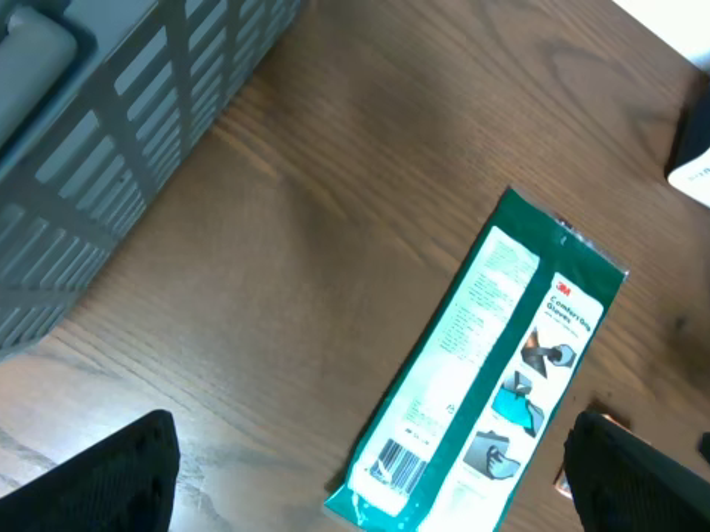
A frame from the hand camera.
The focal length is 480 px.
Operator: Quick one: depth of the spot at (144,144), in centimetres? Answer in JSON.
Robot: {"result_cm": 21}
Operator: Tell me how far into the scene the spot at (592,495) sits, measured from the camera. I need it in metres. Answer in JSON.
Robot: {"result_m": 0.08}
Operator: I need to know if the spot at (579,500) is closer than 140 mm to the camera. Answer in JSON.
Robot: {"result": true}
